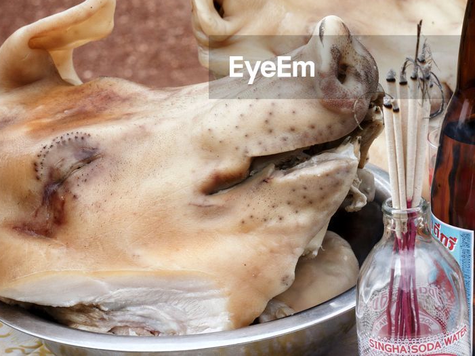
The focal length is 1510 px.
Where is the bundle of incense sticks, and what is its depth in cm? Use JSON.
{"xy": [407, 178], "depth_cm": 88.9}
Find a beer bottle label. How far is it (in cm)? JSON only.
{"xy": [459, 253], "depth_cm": 98.6}
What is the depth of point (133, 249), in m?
1.008
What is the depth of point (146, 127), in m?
1.048
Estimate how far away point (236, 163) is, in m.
1.017
